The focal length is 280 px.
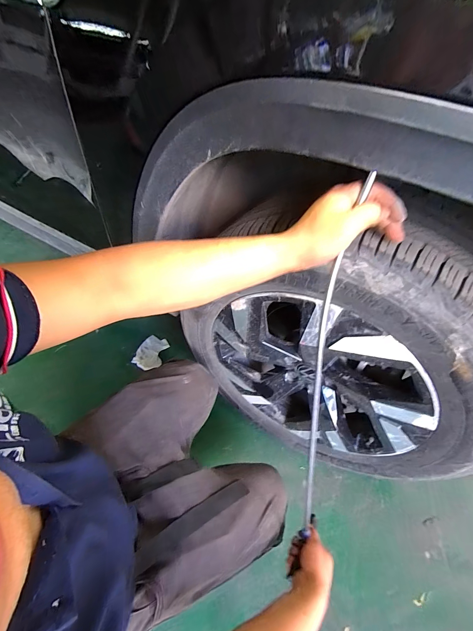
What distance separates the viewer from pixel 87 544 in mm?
233

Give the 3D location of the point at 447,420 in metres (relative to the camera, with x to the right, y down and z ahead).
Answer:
(0.365, 0.185, 0.469)

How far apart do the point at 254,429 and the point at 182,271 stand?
0.715m

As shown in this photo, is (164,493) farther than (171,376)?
No

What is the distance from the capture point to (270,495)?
0.554m

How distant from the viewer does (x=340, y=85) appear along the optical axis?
0.279 meters

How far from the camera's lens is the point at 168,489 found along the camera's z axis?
0.467m

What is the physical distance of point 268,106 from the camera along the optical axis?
1.053ft

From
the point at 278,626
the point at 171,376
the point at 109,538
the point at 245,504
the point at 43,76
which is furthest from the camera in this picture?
the point at 43,76

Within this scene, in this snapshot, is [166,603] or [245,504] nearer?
[166,603]

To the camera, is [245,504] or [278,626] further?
[245,504]

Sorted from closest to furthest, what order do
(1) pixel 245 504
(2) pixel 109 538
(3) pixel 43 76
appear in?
1. (2) pixel 109 538
2. (1) pixel 245 504
3. (3) pixel 43 76

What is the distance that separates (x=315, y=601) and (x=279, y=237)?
572 mm

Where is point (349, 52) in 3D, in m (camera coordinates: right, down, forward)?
(0.097, -0.225, 0.261)

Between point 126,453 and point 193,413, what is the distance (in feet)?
0.527

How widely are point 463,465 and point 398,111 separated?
0.596 meters

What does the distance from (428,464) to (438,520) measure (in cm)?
41.2

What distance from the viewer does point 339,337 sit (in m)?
0.495

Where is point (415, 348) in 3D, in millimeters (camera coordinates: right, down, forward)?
(271, 52, 420)

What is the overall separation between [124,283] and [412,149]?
1.077 feet

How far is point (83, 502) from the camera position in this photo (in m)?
0.264

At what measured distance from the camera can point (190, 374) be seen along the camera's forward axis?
0.664m

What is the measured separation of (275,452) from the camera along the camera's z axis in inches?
34.42
